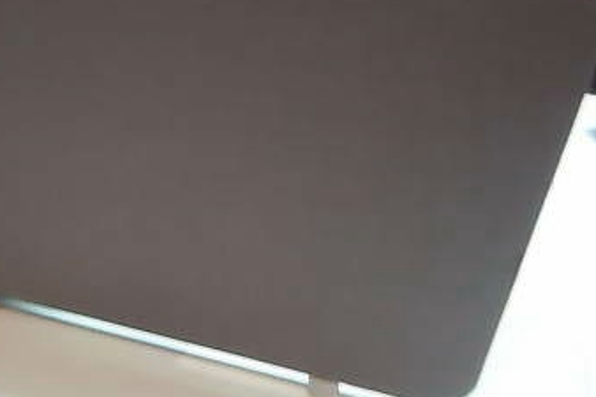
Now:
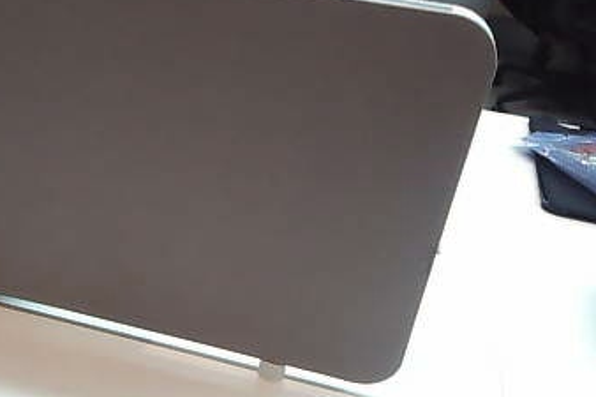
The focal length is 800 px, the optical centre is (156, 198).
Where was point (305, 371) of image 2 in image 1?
[364, 389]
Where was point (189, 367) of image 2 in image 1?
[229, 384]
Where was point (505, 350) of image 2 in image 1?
[593, 363]
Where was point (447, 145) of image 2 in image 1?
[540, 128]
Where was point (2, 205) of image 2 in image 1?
[17, 201]
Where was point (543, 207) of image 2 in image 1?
out of view
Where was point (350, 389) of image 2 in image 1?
out of view
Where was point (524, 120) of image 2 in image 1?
out of view
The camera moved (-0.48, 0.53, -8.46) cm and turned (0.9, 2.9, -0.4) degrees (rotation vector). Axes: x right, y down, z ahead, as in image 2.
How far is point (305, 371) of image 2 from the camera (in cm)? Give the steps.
Match in image 1: (364, 389)
Lens distortion: small
Without the rotation = (364, 389) rotated by (-0.9, -2.9, 0.4) degrees = (321, 401)
Parallax in y = 401 − 371 = 30 px
Pixels from centre = 401 − 198 = 203 px
Depth = (focal length × move down − pixels from centre × move ahead) / parallax = (800 × 0.53 − 203 × (-8.46)) / 30 = (424 − (-1717.38)) / 30 = 2141.38 / 30 = 71.4 cm
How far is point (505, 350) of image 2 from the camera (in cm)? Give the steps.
Match in image 1: (593, 363)
Lens distortion: small
Without the rotation = (593, 363) rotated by (-0.9, -2.9, 0.4) degrees = (542, 375)
Parallax in x = 542 − 505 = 37 px
Pixels from centre = 542 − 156 = 386 px
Depth = (focal length × move right − pixels from centre × move ahead) / parallax = (800 × (-0.48) − 386 × (-8.46)) / 37 = (-384 − (-3265.56)) / 37 = 2881.56 / 37 = 77.9 cm
